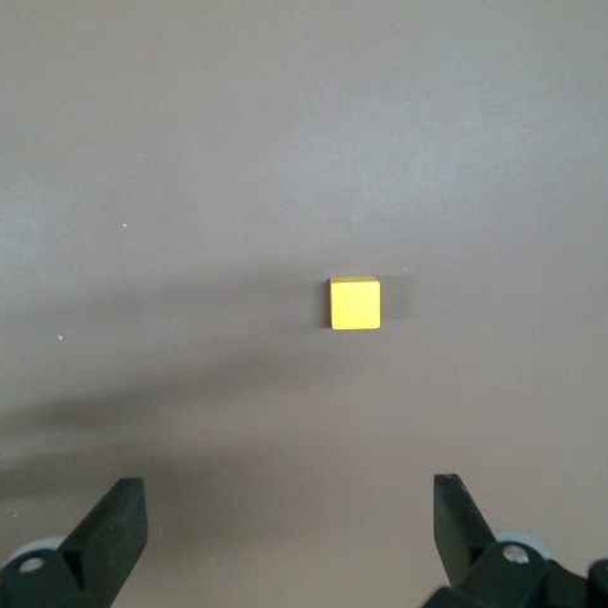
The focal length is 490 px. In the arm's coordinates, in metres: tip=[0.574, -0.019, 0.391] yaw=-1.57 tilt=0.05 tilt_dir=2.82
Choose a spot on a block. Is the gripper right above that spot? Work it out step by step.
Block: at (355, 304)
Spot straight below the gripper: (314, 302)
Error right in the image ~ 0.043 m
Error up in the image ~ 0.004 m
Image right, in the arm's axes = (cos(yaw), sin(yaw)) = (cos(-1.57), sin(-1.57)) = (0.001, -1.000)
Image up, in the arm's axes = (-sin(yaw), cos(yaw)) = (1.000, 0.001)
Move = error right * image right + error up * image up = 0.043 * (0.001, -1.000) + 0.004 * (1.000, 0.001) = (0.004, -0.043) m
New position = tip + move = (0.574, -0.019) + (0.004, -0.043) = (0.578, -0.062) m
Distance to move = sqrt(0.004**2 + (-0.043)**2) = 0.043 m
Lined up (within 0.02 m)? 0.043 >= 0.02, so no
